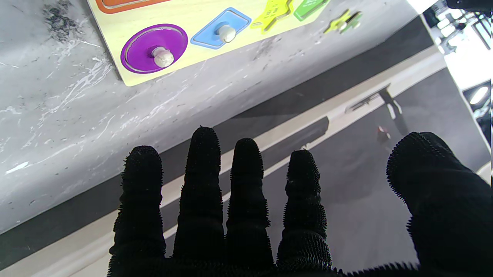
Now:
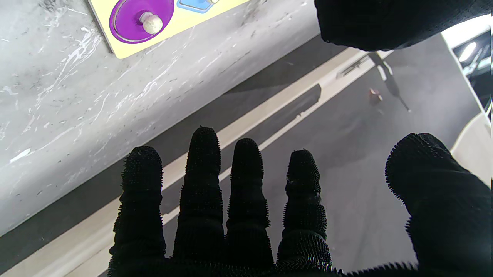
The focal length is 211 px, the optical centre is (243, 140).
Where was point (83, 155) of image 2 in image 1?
[82, 169]
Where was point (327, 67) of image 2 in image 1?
[337, 101]
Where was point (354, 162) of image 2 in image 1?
[358, 199]
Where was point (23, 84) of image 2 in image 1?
[27, 105]
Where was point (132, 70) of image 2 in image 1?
[140, 95]
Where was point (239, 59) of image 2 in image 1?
[249, 88]
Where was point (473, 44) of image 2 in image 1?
[485, 89]
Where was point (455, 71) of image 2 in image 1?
[465, 114]
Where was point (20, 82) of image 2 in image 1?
[25, 103]
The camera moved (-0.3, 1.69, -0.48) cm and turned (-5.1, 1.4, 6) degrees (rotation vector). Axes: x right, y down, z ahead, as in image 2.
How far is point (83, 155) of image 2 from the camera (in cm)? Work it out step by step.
Match in image 1: (82, 169)
Lens distortion: small
With the camera's turn undone = (82, 169) rotated by (5.1, -1.4, -6) degrees = (79, 167)
Shift in y = 167 − 155 = 12 px
Pixels from centre = 167 − 140 = 27 px
Depth = (focal length × move down − pixels from centre × move ahead) ÷ shift = (211 × 1.69 − 27 × (-0.48)) ÷ 12 = (356.59 − (-12.96)) ÷ 12 = 369.55 ÷ 12 = 30.8 cm
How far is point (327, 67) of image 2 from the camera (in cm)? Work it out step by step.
Match in image 1: (337, 101)
Lens distortion: small
With the camera's turn undone = (337, 101) rotated by (5.1, -1.4, -6) degrees = (327, 72)
Shift in y = 72 − 67 = 5 px, too small to triangulate
Estimated depth ≈ 64.9 cm
